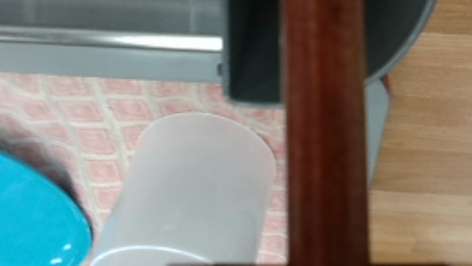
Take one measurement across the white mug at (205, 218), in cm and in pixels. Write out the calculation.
True size ≈ 6.5 cm
Edges: (119, 195), (262, 234)
Apparent size = sqrt((262 - 119)^2 + (234 - 195)^2) = 148 px
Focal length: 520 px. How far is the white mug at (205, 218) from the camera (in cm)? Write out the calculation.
Depth = focal length * true size / apparent size = 520 * 6.5 / 148 = 22.8 cm
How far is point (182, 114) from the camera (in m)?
0.247
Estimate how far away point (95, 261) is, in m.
0.205
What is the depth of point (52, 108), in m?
0.247
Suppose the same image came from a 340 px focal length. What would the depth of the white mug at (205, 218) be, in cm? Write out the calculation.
Depth = focal length * true size / apparent size = 340 * 6.5 / 148 = 14.9 cm
